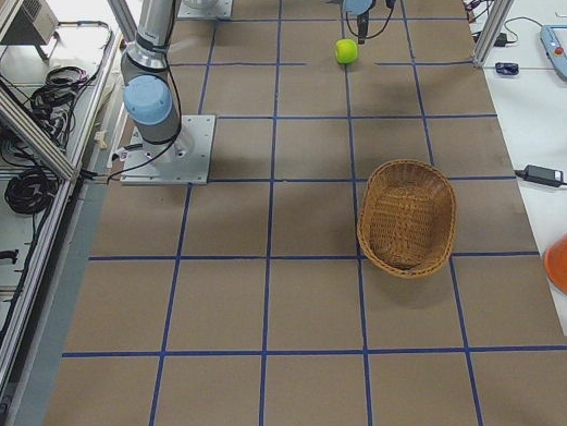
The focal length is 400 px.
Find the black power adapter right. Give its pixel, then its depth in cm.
(533, 173), 125.3 cm
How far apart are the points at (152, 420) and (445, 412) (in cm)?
64.1
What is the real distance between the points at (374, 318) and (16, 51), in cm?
266.4
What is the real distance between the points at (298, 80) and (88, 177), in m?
1.41
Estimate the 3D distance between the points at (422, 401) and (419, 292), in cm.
24.7
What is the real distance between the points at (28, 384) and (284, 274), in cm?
138.2
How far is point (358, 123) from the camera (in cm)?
128.0
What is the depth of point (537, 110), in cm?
140.6
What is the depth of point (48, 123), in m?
2.05
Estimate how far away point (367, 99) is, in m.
1.34
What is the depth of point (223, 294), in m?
1.02
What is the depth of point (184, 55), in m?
1.45
